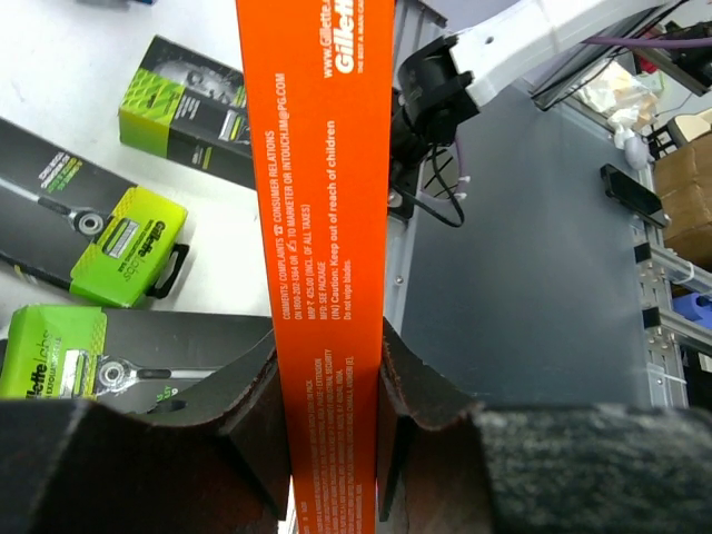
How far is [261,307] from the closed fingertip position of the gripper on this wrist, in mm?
287

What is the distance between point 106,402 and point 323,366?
0.872 feet

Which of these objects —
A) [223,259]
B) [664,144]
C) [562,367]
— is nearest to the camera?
[223,259]

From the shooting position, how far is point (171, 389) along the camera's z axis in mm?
317

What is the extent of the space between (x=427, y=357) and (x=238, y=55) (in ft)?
1.372

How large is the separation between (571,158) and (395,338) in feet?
2.514

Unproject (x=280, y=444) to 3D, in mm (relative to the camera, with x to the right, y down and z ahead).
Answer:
(-16, 38, 96)

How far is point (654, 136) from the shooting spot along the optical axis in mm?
2244

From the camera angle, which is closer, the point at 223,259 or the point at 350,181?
the point at 350,181

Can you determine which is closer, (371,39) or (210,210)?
(371,39)

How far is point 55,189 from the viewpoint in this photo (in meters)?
0.330

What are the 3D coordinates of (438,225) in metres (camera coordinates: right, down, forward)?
(0.109, -0.060, 0.561)

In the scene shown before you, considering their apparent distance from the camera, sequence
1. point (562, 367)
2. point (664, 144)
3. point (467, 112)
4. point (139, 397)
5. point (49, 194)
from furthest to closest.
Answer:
point (664, 144)
point (562, 367)
point (467, 112)
point (49, 194)
point (139, 397)

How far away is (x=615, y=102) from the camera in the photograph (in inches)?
34.19

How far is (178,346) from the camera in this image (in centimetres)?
33.0

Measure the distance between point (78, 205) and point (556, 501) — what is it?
385 millimetres

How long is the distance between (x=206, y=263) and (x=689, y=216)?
1132mm

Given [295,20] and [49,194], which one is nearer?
[295,20]

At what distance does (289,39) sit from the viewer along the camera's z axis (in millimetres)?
68

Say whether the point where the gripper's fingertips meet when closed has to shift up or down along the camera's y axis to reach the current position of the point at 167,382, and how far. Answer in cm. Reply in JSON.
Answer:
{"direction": "down", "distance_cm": 6.3}

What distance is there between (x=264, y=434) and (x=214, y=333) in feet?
0.925

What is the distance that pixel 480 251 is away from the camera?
0.578m

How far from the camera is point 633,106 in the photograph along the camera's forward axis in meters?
0.875

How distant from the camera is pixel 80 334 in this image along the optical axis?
306mm

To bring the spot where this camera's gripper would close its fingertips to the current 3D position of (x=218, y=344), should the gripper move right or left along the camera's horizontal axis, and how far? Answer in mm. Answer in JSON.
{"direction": "left", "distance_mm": 101}

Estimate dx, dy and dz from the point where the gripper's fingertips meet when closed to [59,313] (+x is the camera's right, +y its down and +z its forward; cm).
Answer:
(-20.2, 1.2, 15.5)

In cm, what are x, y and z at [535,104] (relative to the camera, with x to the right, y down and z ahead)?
(32.1, -29.6, 76.5)
